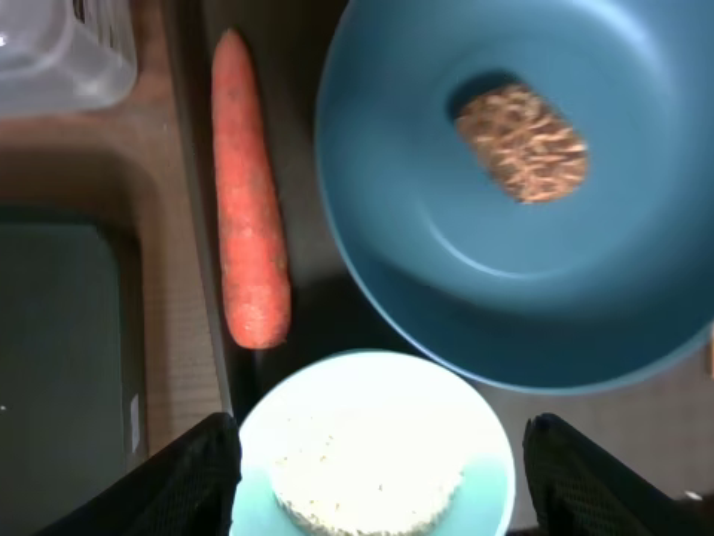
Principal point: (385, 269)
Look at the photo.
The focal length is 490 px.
If the camera's axes are x forward, y left, z up, what are the coordinates of the orange carrot relative to the camera, in cm?
Answer: 20.2, 5.7, 2.5
